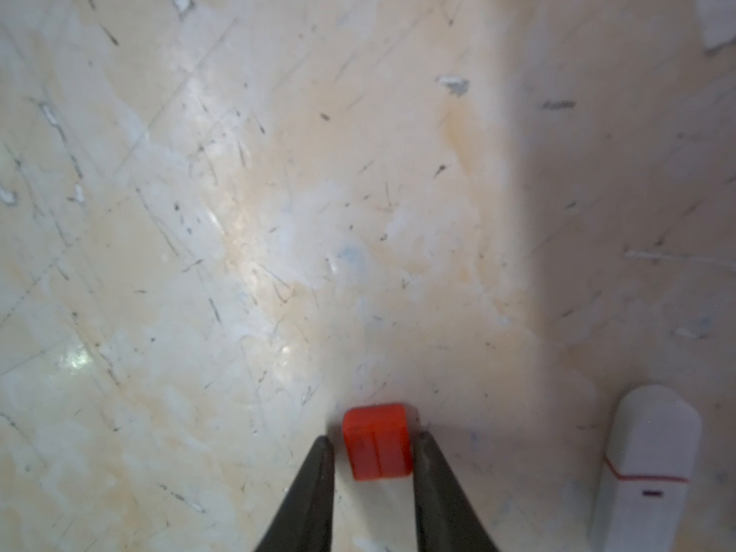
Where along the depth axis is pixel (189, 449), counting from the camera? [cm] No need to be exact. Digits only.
10

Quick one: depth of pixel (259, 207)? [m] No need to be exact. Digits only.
0.08

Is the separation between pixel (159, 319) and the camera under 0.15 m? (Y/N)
Y

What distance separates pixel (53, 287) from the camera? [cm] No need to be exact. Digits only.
9

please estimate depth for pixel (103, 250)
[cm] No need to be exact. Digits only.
9

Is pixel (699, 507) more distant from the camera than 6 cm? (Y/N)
Y

